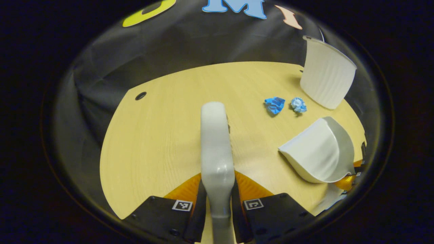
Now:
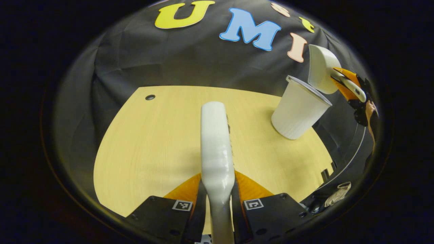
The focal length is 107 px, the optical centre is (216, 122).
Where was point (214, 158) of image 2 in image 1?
moved
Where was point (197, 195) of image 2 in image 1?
on the gripper
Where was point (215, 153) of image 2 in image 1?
moved
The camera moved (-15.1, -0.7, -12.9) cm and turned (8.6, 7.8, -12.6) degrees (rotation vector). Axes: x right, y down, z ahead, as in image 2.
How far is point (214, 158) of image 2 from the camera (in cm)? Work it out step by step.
In image 1: it moved, so can't triangulate
Estimated depth ≈ 11.4 cm
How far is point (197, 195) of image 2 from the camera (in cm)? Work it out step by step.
In image 1: it moves with the camera, so can't triangulate
Estimated depth ≈ 8.2 cm
